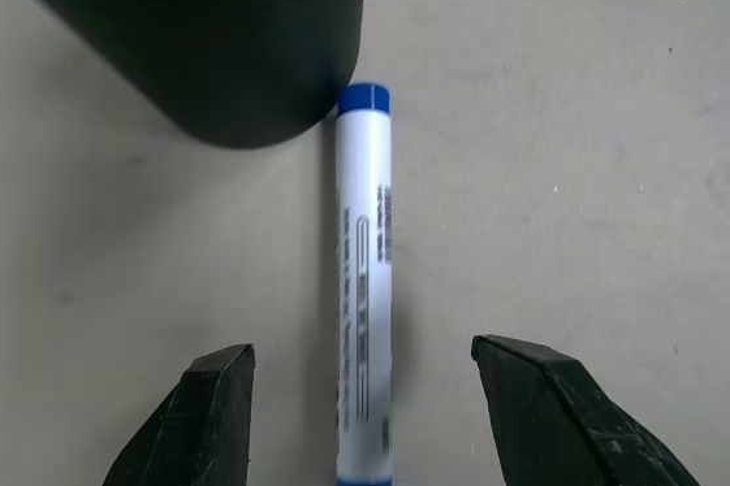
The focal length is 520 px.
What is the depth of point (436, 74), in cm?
13.5
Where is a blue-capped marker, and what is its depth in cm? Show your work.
Location: (363, 125)
Endpoints: (338, 340), (389, 340)
Size in pixels = 389 − 338 = 51 px
Actual size ≈ 1.2 cm
Distance from the camera = focal length × actual size ÷ size in pixels = 520 × 1.2 ÷ 51 = 12.2 cm
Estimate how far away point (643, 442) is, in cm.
6.7
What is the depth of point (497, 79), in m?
0.134
